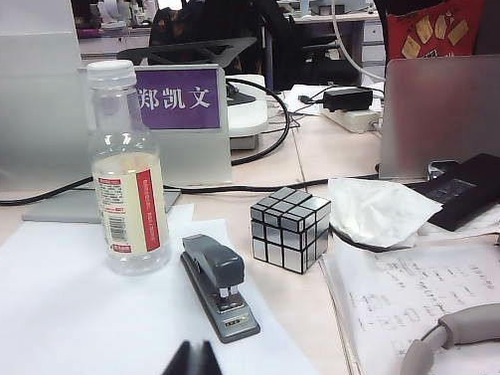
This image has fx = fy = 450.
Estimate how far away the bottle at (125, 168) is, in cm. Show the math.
True size: about 20.2 cm
Edge pixels: (113, 61), (138, 274)
Size in the image = sqrt((138 - 113)^2 + (274 - 61)^2) = 214 px
Depth = focal length * true size / size in the image = 450 * 20.2 / 214 = 42.5 cm
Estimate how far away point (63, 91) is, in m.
0.603
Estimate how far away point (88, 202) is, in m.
0.599
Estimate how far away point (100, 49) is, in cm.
355.9
